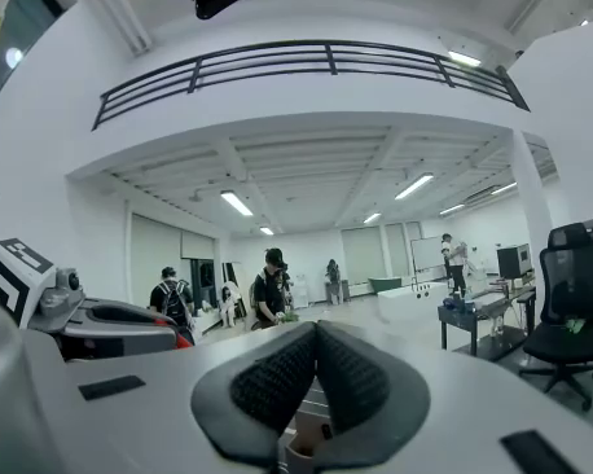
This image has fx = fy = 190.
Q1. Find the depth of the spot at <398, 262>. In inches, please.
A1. 220.3in

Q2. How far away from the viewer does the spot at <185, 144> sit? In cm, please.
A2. 167.7cm

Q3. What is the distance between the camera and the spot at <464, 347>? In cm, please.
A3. 152.0cm

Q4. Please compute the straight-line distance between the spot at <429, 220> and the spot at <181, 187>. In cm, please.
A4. 667.0cm

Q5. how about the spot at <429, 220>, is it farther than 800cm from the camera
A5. nope

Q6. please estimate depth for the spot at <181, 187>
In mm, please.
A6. 3074mm

